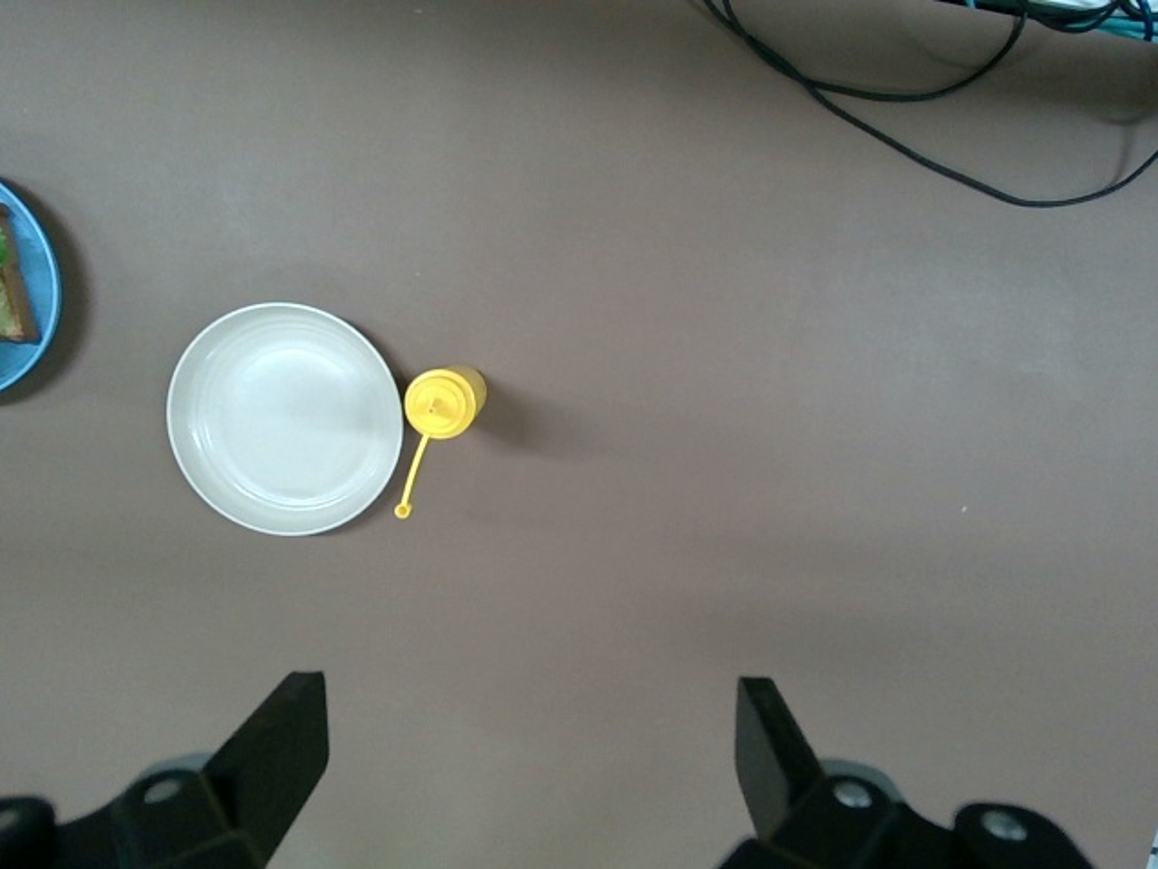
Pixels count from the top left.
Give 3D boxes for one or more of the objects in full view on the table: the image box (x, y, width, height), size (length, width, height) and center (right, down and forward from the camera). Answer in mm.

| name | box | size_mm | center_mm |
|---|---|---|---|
| yellow squeeze bottle | [394, 366, 93, 154] | [108, 46, 152] | [-110, -3, 542] |
| white plate | [166, 302, 237, 234] | [194, 190, 21] | [-250, -11, 605] |

